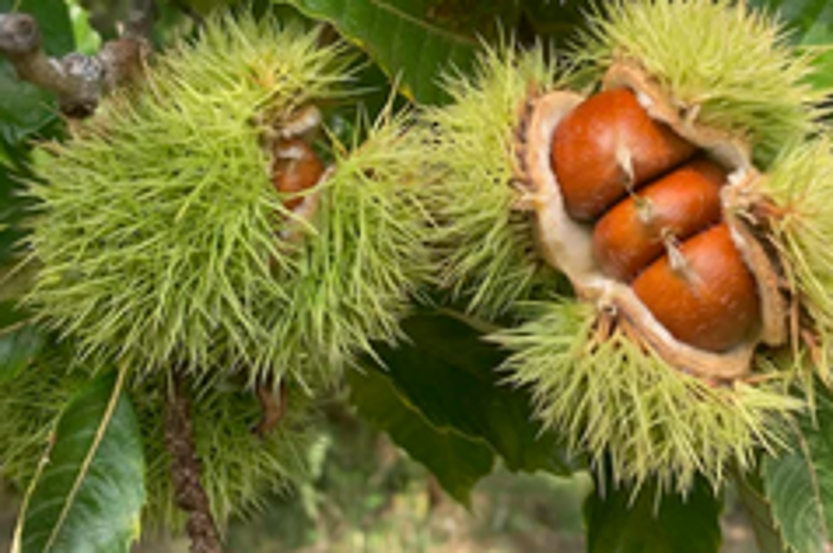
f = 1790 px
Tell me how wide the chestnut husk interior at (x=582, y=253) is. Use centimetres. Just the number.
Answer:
4.1
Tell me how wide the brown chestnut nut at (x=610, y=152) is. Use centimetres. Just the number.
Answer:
2.1
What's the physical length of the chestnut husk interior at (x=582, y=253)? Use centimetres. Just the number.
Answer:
6.2
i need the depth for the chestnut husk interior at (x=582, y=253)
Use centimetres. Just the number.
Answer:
33.1
